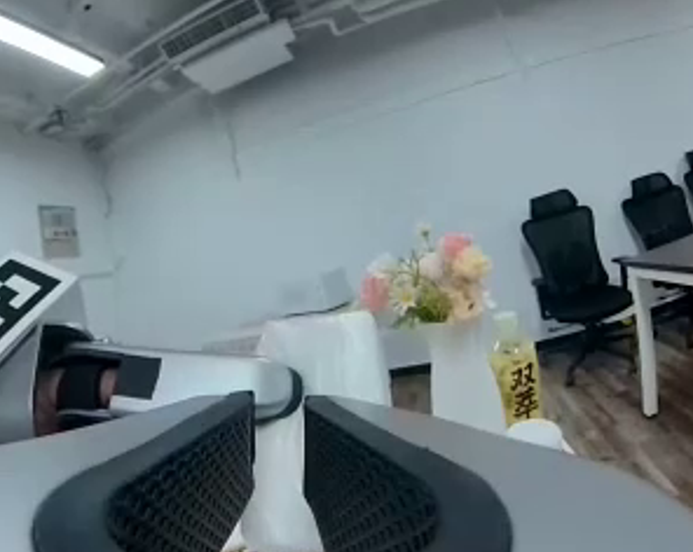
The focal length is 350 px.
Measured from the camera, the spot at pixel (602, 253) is two hundred forty-three centimetres away.
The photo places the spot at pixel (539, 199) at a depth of two hundred thirty-eight centimetres.
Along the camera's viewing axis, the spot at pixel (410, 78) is two hundred fifty-eight centimetres out.
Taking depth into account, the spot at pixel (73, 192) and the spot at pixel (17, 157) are seventy centimetres apart.
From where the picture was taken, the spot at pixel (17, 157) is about two hundred twenty-nine centimetres away.
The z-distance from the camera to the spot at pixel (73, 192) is two hundred ninety-two centimetres.
